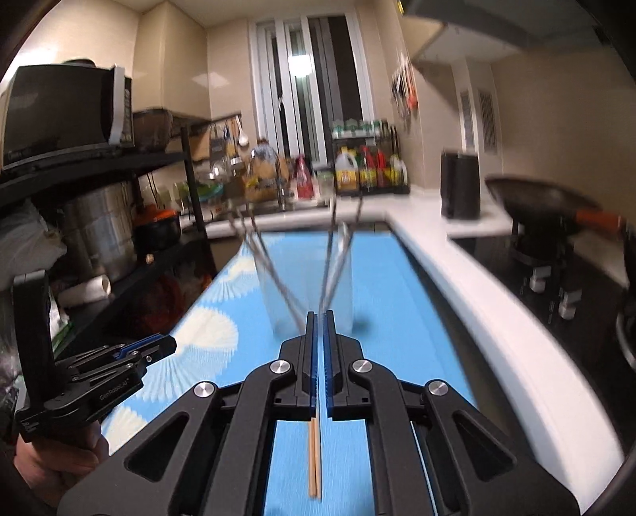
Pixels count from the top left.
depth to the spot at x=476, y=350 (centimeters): 30.9
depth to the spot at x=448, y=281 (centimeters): 41.0
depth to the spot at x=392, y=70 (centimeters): 107.9
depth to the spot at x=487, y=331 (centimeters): 27.2
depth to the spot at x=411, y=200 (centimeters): 112.1
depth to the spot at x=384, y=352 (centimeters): 34.6
